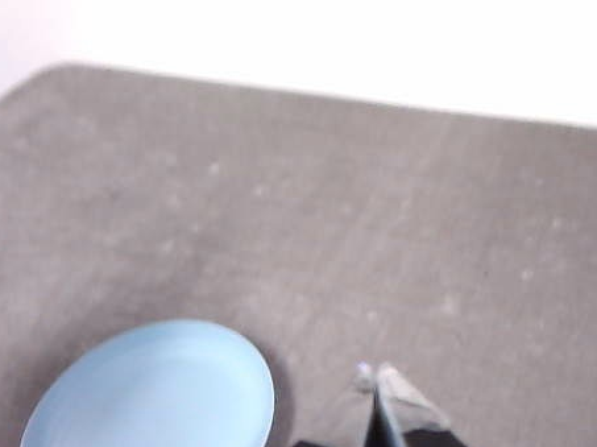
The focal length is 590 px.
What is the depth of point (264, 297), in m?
0.588
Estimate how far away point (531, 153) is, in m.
0.720
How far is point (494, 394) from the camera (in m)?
0.495
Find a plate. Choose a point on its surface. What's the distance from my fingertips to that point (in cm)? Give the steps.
Where the fingertips would meet: pixel (376, 384), depth ≈ 13.4 cm
Plate: pixel (160, 416), depth ≈ 49.3 cm
Ahead = object depth - fingertip depth = 49.3 - 13.4 = 35.9 cm
Right of the fingertips ≈ -17.9 cm
Down from the fingertips ≈ 9.5 cm
Distance = √(ahead² + right² + down²) = √(35.9² + (-17.9)² + 9.5²) = 41.2 cm
